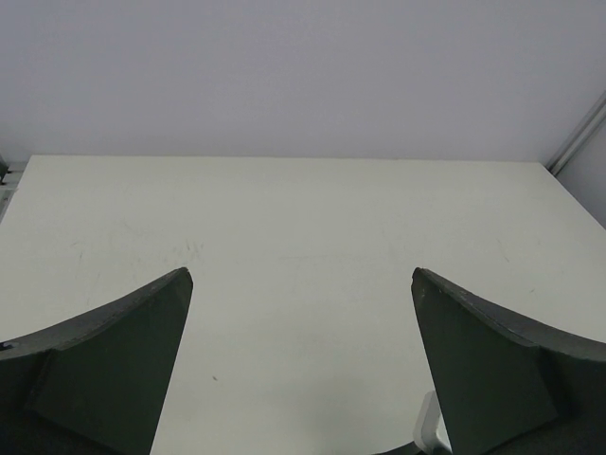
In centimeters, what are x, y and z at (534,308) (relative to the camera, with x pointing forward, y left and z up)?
(58.4, -36.4, -11.9)

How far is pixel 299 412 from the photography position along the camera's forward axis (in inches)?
16.65

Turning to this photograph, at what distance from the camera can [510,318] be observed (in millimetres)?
94

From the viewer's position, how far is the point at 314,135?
2.427ft

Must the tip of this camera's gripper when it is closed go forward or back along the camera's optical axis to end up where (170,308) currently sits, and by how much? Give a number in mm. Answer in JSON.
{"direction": "back", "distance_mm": 21}

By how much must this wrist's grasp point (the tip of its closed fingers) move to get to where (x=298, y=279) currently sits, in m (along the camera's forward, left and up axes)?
(0.398, 0.008, -0.050)

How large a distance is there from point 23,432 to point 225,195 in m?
0.592

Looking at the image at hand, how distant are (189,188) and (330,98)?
0.997 feet

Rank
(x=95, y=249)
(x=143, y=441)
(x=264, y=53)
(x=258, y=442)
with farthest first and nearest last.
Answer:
(x=264, y=53), (x=95, y=249), (x=258, y=442), (x=143, y=441)

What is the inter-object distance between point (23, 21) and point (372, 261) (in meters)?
0.607

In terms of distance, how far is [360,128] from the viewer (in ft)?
2.447

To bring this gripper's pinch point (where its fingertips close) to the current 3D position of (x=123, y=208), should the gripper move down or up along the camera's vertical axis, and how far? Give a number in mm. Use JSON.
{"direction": "up", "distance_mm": 57}

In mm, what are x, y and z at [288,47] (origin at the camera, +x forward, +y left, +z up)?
(603, 28, 302)

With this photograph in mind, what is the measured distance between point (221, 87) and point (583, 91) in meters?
0.749

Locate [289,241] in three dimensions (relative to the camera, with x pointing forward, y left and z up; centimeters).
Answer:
(59.3, 2.5, -1.3)

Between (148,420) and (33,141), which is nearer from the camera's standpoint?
(148,420)

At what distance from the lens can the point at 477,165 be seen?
2.749 ft

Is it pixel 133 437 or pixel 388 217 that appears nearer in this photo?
pixel 133 437

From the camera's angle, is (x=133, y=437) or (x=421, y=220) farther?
(x=421, y=220)

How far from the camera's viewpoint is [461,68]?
0.688 m

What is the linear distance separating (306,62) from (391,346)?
1.553ft

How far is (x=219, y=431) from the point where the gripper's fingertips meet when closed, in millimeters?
328

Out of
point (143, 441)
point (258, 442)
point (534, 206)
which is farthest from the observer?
point (534, 206)

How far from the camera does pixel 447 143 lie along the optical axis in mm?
819

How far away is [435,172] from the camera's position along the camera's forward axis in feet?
2.588

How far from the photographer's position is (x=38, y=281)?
480 mm

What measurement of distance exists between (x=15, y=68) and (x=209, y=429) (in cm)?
58.6
